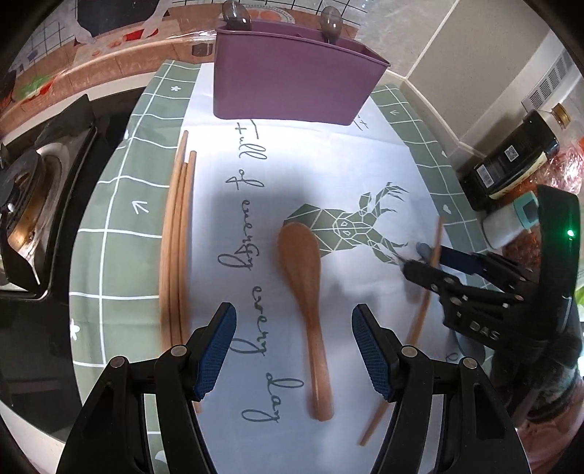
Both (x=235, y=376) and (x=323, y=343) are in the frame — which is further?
(x=323, y=343)

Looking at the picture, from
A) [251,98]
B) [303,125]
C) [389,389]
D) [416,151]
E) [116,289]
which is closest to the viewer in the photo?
[389,389]

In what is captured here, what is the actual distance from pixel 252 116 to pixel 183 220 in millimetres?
142

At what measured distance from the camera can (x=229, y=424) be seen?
10.6 cm

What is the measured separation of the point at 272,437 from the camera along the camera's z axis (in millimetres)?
108

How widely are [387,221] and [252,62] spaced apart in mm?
200

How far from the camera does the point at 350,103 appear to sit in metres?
0.222

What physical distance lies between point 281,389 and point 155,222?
147 millimetres

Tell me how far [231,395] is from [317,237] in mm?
132

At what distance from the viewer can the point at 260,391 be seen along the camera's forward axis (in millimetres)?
121

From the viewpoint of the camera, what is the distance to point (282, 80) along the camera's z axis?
175 mm

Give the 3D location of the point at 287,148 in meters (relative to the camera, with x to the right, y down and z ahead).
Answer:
(-0.005, -0.097, 0.210)

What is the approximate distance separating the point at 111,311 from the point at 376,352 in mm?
155

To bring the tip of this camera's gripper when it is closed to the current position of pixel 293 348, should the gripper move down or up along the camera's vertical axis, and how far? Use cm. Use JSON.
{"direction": "down", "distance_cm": 3.3}

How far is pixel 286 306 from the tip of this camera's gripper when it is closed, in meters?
0.018

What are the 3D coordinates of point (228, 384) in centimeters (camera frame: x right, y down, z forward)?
(-4.0, 8.7, 11.7)

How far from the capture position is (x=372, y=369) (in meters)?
0.080

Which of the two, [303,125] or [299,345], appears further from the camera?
[303,125]

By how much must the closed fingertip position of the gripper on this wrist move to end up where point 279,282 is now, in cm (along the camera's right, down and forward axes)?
(-0.9, -1.0, 2.3)

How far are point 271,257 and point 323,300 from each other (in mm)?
48

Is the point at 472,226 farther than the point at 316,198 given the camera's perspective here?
Yes

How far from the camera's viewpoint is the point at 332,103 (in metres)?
0.217

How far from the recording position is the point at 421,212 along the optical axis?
22.9 cm

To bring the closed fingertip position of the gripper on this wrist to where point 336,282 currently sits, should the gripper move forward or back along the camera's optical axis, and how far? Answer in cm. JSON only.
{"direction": "forward", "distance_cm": 3.5}

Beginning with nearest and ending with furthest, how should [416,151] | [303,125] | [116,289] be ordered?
[116,289] → [303,125] → [416,151]

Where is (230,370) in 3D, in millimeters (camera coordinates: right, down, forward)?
(-39, 78, 121)

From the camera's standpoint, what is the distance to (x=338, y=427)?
12.0 cm
